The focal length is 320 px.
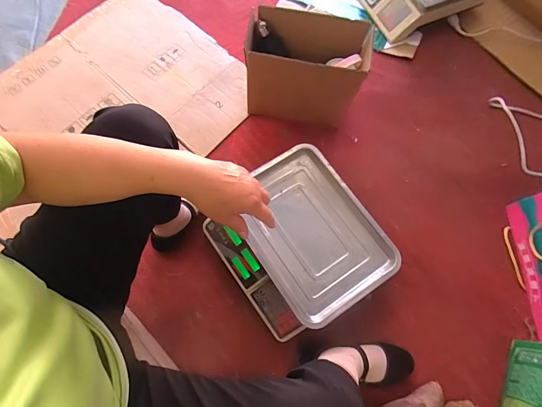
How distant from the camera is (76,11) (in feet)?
3.603

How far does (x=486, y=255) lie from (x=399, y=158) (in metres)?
0.320

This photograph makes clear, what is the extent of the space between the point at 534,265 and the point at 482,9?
2.577ft

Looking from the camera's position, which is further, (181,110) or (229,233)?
(181,110)

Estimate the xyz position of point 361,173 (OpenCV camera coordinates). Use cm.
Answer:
(24.4, -8.1, 89.2)

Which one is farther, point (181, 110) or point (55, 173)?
point (181, 110)

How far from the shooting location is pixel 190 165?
0.346 metres

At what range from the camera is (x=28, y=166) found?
310 millimetres

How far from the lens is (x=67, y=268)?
465 millimetres

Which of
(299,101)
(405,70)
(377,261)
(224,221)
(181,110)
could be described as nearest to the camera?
(224,221)

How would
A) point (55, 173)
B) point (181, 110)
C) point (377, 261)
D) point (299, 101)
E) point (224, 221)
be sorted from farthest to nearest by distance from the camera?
point (181, 110), point (299, 101), point (377, 261), point (224, 221), point (55, 173)

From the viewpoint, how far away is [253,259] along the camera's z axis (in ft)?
2.335

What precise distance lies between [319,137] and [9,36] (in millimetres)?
1070

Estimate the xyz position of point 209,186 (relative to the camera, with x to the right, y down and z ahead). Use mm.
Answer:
(-70, -19, 355)

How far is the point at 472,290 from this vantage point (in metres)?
0.803

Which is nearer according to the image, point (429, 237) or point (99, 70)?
point (429, 237)

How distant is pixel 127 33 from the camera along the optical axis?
0.993 m

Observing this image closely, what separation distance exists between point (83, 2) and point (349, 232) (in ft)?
3.928

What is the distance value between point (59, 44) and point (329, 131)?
0.889 m

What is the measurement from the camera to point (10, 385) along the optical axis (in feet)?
0.713

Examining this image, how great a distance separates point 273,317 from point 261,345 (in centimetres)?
6.9

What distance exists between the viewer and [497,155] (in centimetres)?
91.7

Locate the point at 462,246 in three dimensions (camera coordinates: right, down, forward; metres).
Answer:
(0.475, 0.108, 0.834)
